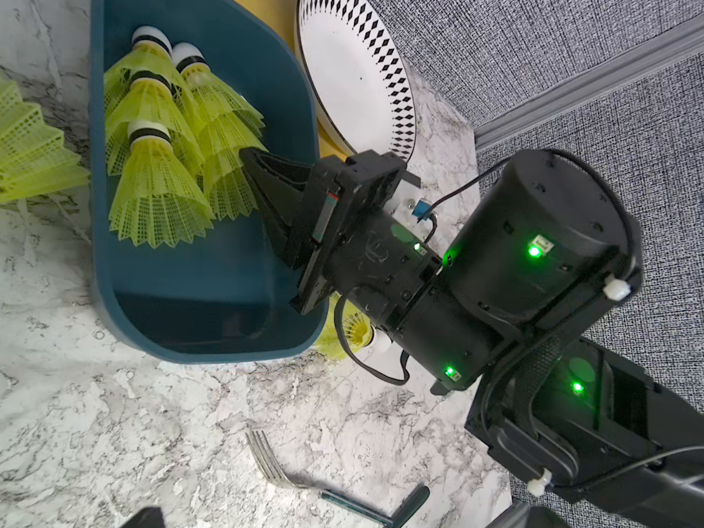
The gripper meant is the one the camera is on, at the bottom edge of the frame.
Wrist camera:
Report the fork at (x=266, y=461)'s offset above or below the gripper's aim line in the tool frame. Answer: The up/down offset of the fork at (x=266, y=461) from the tool axis, in gripper coordinates, is 149 millimeters down.
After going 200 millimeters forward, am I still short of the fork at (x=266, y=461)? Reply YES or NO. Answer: NO
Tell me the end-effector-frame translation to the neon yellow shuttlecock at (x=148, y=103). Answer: Move 119 millimeters left, 95 millimeters up and 203 millimeters forward.
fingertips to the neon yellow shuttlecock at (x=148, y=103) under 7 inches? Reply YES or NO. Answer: NO
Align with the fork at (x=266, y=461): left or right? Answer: Confirmed: left.
